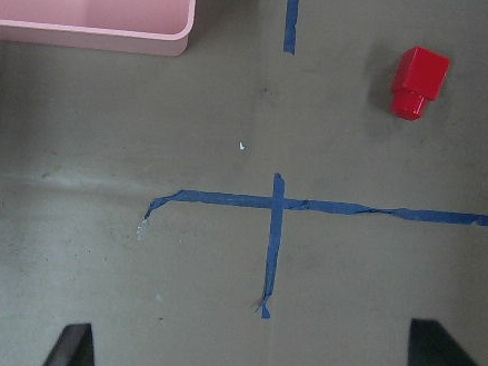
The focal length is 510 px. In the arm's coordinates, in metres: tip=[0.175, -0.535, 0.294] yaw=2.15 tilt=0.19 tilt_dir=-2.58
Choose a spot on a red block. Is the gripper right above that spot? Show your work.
Red block: pixel (419, 80)
Where the gripper would land: (225, 244)
Gap right in the image ≈ 0.165 m
Gap up in the image ≈ 0.135 m
Image right, in the arm's axes = (cos(yaw), sin(yaw)) = (cos(2.15), sin(2.15)) = (-0.547, 0.837)
Image up, in the arm's axes = (-sin(yaw), cos(yaw)) = (-0.837, -0.547)
Move = gap right × image right + gap up × image up = 0.165 × (-0.547, 0.837) + 0.135 × (-0.837, -0.547) = (-0.203, 0.064) m
Target = tip + move = (0.175, -0.535) + (-0.203, 0.064) = (-0.028, -0.471) m
Length of the move = √((-0.203)² + 0.064²) = 0.213 m
Lined up (within 0.02 m)? 0.213 ≥ 0.02, so no
